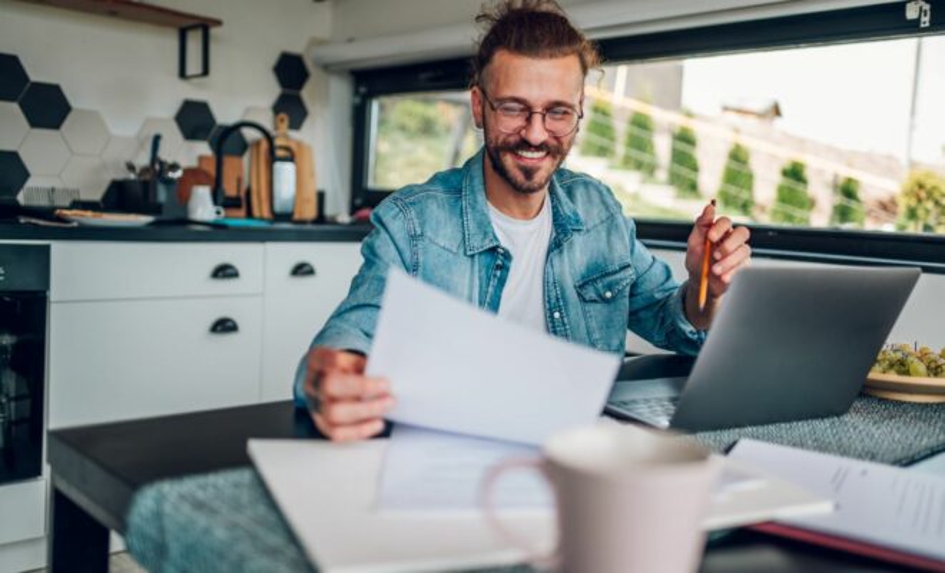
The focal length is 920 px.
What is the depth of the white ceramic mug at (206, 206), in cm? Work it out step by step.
Edges: (187, 209), (223, 209)
True size ≈ 11.8 cm
Size in pixels = 223 - 187 = 36 px
Depth = focal length * true size / size in pixels = 920 * 11.8 / 36 = 301.6 cm
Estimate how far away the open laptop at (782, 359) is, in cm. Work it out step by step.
Edges: (606, 409), (919, 271)
True size ≈ 38.1 cm
Size in pixels = sqrt((919 - 606)^2 + (409 - 271)^2) = 342 px
Depth = focal length * true size / size in pixels = 920 * 38.1 / 342 = 102.5 cm
